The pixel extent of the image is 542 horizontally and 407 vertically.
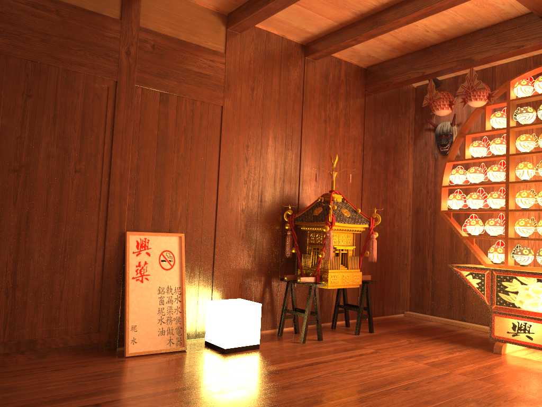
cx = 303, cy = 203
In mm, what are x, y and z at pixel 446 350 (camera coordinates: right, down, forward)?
(1073, 1101, 3519)

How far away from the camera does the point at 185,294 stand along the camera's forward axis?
3.25 meters

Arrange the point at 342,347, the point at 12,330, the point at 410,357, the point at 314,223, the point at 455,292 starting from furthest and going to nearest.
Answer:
the point at 455,292, the point at 314,223, the point at 342,347, the point at 410,357, the point at 12,330

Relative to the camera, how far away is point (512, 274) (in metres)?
3.50

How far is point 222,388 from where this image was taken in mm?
2435

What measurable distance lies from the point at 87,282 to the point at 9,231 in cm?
55

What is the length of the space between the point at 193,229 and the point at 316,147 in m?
1.42

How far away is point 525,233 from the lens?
3.59 metres

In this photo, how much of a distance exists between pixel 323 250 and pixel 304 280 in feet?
0.90

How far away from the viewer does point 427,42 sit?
13.4 feet

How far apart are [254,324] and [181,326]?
496mm

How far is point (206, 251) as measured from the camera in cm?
354

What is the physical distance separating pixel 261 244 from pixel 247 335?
85 centimetres

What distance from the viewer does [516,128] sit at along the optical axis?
371 cm

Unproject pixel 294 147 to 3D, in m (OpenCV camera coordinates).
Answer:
(-0.09, -0.50, 4.11)

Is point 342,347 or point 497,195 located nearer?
point 342,347

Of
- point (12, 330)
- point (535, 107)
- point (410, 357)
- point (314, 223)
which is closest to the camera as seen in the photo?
point (12, 330)

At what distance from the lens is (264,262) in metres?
3.88

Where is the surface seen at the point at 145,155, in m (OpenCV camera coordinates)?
(-1.10, -0.34, 3.26)

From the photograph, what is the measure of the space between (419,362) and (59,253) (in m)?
2.42

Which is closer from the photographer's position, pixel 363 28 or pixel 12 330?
pixel 12 330

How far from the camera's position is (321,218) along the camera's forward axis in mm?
3731

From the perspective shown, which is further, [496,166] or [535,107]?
[535,107]
